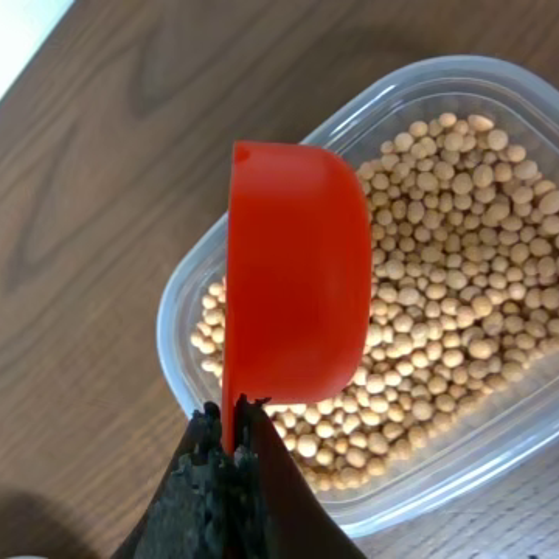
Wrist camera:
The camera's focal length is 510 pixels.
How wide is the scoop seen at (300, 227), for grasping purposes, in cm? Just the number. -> 2.8
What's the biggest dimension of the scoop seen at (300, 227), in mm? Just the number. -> 53
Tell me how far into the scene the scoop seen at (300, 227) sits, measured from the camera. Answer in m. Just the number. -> 0.095
